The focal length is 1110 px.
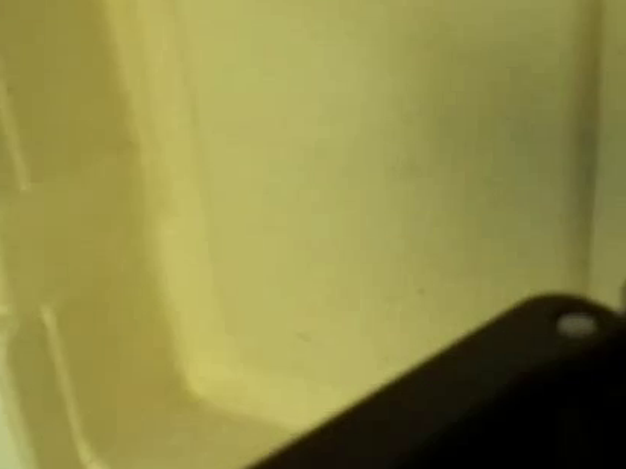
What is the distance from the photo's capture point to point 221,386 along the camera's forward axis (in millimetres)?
251

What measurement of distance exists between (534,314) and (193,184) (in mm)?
116

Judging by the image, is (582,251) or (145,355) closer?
(582,251)

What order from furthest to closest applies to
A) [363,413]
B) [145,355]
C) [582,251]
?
[145,355] > [582,251] > [363,413]

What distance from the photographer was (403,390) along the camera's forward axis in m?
0.110

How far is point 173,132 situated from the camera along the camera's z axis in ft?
0.718

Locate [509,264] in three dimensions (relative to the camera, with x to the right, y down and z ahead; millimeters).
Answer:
(37, 6, 207)

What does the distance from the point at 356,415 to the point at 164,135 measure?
122mm

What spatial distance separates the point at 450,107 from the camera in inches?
7.61

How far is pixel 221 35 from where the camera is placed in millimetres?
203

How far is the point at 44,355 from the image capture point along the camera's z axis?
0.749 feet

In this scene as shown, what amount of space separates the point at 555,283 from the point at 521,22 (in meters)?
0.053

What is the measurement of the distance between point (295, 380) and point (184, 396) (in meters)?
0.026

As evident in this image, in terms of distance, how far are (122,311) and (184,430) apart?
0.101 feet

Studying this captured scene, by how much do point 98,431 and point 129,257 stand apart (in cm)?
3.7

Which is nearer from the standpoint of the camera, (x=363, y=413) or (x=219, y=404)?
(x=363, y=413)

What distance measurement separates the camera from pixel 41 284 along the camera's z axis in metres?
0.222

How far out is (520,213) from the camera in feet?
0.656

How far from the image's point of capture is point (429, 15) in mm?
185

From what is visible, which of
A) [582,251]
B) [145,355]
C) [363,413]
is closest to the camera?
[363,413]

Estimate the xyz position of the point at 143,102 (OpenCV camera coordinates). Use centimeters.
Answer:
(-3.1, -2.5, 21.8)

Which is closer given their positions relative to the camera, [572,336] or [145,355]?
[572,336]

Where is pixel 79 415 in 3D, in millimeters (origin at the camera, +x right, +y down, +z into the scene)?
(-45, 35, 239)
